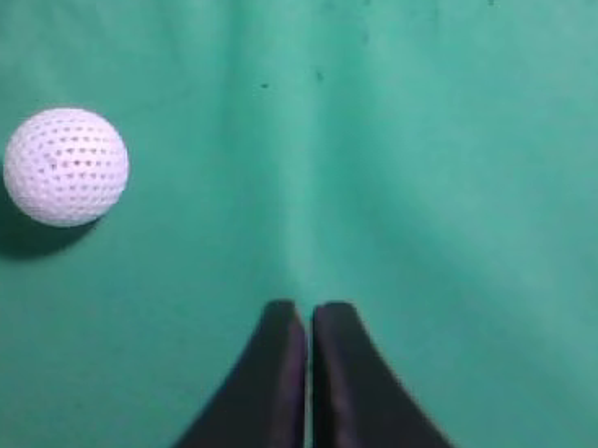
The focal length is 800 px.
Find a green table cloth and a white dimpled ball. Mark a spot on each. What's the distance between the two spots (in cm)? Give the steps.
Green table cloth: at (447, 44), depth ≈ 29.0 cm
White dimpled ball: at (67, 166), depth ≈ 25.8 cm
Difference across the image ≈ 13.5 cm
Depth difference = 29.0 − 25.8 = 3.2 cm
Straight-line distance = √(difference across the image² + depth difference²) = √(13.5² + 3.2²) = 13.9 cm
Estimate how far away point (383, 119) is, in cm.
28.7
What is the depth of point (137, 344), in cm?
28.2
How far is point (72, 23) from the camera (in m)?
0.303
